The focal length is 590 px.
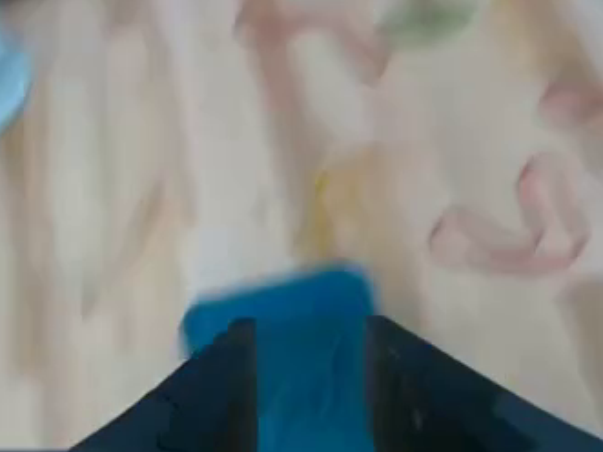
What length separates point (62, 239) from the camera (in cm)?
49.5

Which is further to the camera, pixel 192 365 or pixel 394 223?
pixel 394 223

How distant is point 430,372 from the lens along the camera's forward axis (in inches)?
3.22

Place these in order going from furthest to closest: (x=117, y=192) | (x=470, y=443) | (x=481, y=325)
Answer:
(x=117, y=192), (x=481, y=325), (x=470, y=443)

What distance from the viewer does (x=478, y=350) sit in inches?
16.09

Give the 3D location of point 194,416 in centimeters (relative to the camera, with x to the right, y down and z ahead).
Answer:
(-1.2, 2.2, 6.7)

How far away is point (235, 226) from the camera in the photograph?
0.472 meters

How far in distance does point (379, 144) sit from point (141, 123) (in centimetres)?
21.3

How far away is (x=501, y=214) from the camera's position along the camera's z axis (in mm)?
440

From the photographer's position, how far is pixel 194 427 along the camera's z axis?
0.064 metres

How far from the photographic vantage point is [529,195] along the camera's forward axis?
17.39 inches

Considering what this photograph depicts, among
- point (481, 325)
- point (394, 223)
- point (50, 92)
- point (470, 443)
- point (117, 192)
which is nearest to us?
point (470, 443)

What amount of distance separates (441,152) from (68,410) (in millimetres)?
351

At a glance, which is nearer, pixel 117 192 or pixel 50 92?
pixel 117 192

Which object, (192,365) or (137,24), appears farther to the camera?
(137,24)

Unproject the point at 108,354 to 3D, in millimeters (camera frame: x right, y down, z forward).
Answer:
(-152, 101, 451)

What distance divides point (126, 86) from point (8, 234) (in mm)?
172

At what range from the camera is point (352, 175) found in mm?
471

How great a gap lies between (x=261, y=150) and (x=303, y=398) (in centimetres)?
20.4

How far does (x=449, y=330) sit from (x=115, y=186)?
0.298 meters

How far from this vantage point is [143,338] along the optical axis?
45.1 centimetres

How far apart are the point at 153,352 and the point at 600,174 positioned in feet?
1.163

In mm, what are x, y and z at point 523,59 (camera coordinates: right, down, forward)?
(175, -132, 483)
